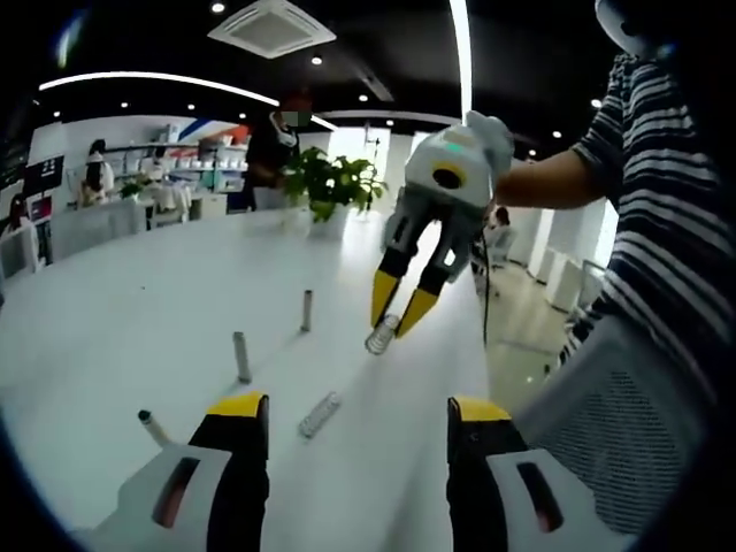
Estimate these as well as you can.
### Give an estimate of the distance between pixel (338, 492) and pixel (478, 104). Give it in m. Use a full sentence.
In the real scene, pixel (338, 492) and pixel (478, 104) are separated by 4.77 metres, point to point.

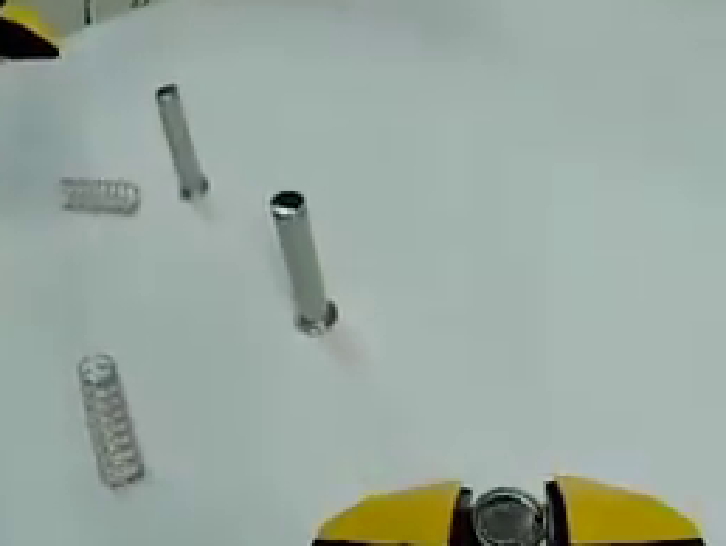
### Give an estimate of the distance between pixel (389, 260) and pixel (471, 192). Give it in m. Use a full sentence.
In the real scene, pixel (389, 260) and pixel (471, 192) are separated by 0.06 metres, point to point.

